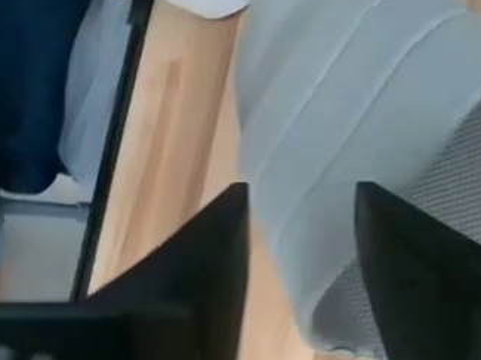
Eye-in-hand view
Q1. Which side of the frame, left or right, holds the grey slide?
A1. right

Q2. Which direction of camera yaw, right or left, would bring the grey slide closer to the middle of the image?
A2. right

